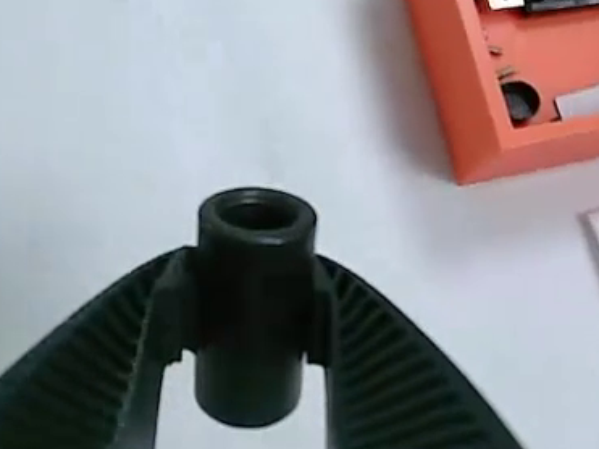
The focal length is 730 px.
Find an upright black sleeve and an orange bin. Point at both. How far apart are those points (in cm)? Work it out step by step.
Upright black sleeve: pixel (252, 323), depth ≈ 13.1 cm
Orange bin: pixel (454, 42), depth ≈ 23.8 cm
Offset in the image plane ≈ 9.4 cm
Depth offset = 23.8 - 13.1 = 10.7 cm
Straight-line distance = sqrt(offset in the image plane^2 + depth offset^2) = sqrt(9.4^2 + 10.7^2) = 14.2 cm
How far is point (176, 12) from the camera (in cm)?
28.2
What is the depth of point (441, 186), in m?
0.262
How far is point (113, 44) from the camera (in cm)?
27.9
